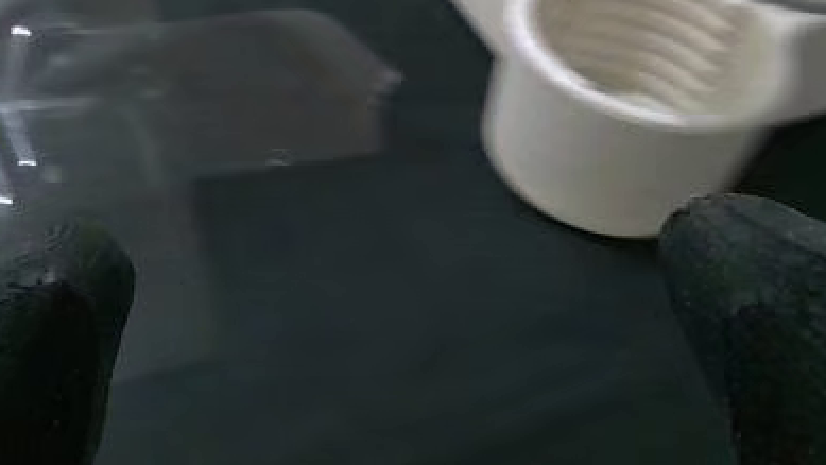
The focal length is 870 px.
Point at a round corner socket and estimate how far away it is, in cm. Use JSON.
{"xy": [642, 75], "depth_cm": 17.8}
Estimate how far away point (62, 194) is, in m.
0.17
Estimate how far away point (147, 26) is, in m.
0.21
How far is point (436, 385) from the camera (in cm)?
14.7
